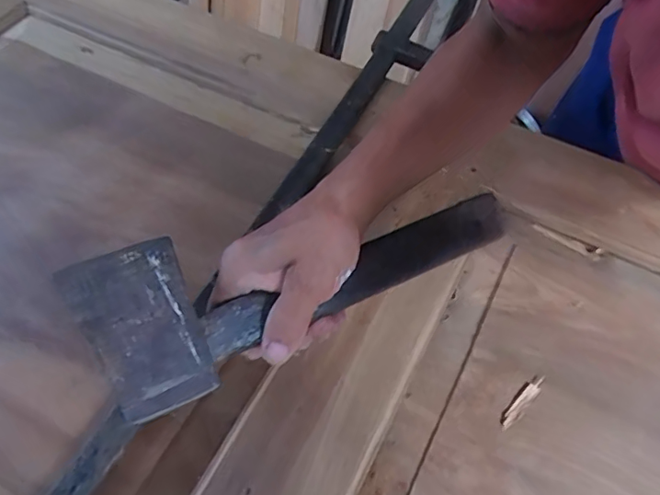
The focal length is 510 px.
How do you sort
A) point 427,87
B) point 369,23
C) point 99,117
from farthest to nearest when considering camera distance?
point 369,23 → point 99,117 → point 427,87

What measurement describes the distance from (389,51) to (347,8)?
1.173m

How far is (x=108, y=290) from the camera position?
33.1 centimetres

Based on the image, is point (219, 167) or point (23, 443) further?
point (219, 167)

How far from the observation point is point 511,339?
19.11 inches

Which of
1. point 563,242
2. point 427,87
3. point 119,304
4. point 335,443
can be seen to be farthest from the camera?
point 563,242

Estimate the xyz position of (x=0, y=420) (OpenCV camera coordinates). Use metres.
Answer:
(-0.280, 0.146, 0.437)

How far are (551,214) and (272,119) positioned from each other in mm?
347

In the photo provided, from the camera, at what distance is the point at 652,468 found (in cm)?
43.0

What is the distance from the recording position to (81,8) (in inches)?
27.80

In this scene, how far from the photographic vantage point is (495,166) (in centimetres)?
58.1

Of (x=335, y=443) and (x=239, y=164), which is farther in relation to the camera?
(x=239, y=164)

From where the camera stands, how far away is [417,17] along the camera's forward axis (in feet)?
2.392

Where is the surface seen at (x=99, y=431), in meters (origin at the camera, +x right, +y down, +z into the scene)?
(-0.191, 0.152, 0.426)

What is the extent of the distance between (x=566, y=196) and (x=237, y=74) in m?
0.436

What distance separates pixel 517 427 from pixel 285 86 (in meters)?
0.488

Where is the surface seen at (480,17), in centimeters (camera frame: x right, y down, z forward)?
(12.1, -18.6, 41.5)

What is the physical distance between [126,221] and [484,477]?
425 mm

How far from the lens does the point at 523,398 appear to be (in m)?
0.457

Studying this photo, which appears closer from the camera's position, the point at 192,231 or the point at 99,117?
the point at 192,231

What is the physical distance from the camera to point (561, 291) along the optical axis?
0.518m

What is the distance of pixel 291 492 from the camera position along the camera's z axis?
1.367 ft

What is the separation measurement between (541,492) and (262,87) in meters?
0.545
